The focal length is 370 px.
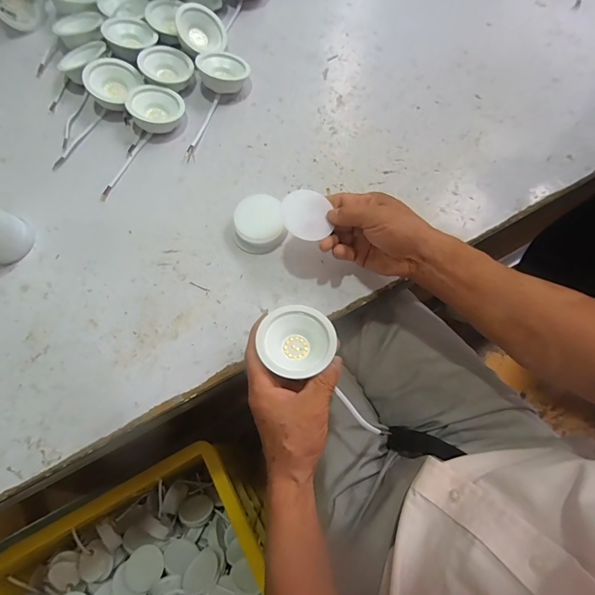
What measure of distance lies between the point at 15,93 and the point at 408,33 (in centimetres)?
57.6

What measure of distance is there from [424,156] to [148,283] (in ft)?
1.256

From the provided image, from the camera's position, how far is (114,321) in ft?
1.339

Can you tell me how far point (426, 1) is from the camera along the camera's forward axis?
59.7cm

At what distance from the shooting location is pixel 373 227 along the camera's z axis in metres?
0.350

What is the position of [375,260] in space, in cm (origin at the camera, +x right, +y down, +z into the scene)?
(8.3, -4.0, 39.6)

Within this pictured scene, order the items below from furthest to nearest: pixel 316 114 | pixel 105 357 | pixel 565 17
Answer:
pixel 565 17, pixel 316 114, pixel 105 357

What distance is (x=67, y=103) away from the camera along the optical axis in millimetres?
514

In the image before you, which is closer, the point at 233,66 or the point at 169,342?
the point at 169,342

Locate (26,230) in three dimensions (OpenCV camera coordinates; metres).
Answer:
(-0.321, -0.079, 0.438)

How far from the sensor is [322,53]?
547mm

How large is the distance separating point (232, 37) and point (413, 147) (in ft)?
1.079

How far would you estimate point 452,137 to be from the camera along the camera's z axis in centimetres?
49.8

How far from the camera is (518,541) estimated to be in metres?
0.259

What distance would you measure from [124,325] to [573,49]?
740 mm

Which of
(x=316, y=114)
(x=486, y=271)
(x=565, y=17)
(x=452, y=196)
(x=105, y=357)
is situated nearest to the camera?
(x=486, y=271)

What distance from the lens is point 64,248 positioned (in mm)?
437

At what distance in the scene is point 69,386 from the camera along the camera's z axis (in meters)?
0.385

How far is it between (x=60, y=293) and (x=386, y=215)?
1.202 ft

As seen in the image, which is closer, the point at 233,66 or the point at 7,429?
the point at 7,429

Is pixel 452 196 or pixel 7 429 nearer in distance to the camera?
pixel 7 429

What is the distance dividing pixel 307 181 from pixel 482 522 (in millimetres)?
394

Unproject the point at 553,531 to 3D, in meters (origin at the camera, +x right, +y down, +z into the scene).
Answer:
(0.174, 0.159, 0.251)
